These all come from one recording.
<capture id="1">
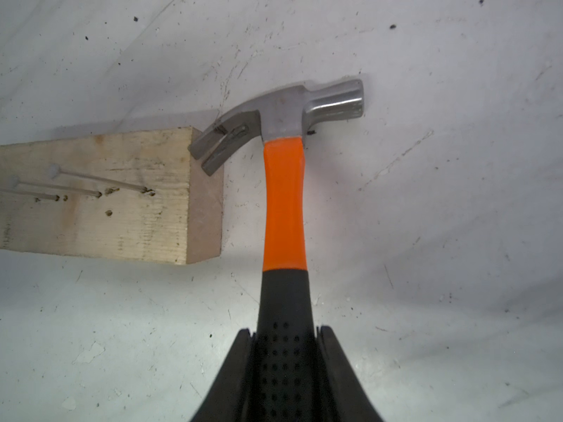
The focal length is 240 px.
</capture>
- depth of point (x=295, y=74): 17 centimeters
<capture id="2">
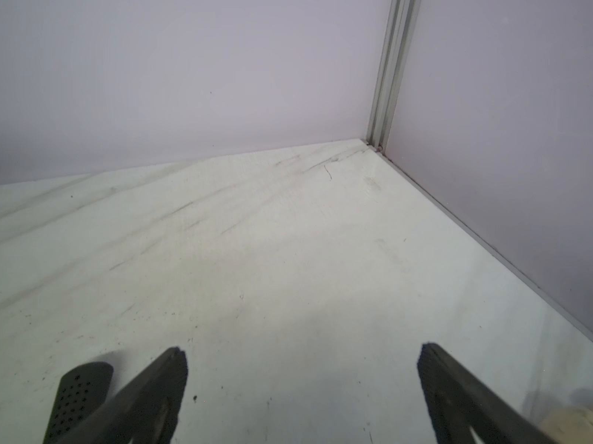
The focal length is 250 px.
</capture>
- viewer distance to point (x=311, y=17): 36 centimeters
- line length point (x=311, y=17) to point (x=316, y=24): 1 centimeter
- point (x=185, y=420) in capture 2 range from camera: 16 centimeters
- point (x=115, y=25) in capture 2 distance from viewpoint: 30 centimeters
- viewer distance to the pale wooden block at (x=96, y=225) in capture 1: 16 centimeters
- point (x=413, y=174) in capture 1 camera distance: 15 centimeters
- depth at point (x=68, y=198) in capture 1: 17 centimeters
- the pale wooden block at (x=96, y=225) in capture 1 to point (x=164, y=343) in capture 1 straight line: 10 centimeters
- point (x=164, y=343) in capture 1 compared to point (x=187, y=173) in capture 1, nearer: point (x=187, y=173) in capture 1
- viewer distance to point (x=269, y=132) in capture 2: 44 centimeters
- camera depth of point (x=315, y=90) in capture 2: 43 centimeters
